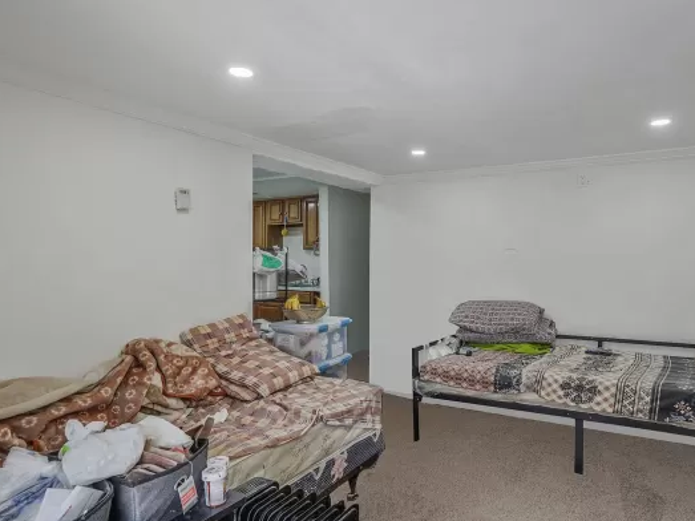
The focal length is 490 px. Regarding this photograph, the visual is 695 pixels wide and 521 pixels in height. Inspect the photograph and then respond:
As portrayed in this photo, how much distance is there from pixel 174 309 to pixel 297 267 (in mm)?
3061

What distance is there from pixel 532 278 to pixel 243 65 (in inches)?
120

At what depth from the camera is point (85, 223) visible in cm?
280

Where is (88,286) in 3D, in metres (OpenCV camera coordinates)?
(-1.39, 0.14, 2.80)

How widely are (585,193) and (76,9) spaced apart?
3.68 meters

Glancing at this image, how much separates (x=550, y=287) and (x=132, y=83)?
345 cm

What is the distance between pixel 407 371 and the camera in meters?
4.94

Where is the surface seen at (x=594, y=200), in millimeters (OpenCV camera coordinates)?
(2103, -514, 3941)

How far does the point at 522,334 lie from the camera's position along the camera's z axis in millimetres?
3844

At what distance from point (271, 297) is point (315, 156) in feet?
4.74

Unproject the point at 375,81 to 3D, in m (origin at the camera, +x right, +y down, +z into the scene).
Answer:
(0.15, -0.89, 2.45)

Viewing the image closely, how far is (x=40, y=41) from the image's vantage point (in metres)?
2.21

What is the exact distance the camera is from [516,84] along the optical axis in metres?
2.40

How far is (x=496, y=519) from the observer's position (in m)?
2.52

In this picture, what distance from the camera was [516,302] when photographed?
414cm

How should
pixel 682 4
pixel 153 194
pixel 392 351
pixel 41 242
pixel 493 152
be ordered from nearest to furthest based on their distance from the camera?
pixel 682 4 → pixel 41 242 → pixel 153 194 → pixel 493 152 → pixel 392 351

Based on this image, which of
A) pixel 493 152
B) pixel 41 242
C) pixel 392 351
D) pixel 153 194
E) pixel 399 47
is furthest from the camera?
pixel 392 351

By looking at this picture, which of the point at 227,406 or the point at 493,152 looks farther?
the point at 493,152

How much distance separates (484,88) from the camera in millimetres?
2473

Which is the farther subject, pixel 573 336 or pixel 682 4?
pixel 573 336

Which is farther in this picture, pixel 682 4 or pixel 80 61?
pixel 80 61

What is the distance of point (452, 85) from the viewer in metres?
2.46

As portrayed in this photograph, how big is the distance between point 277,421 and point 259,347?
890 millimetres
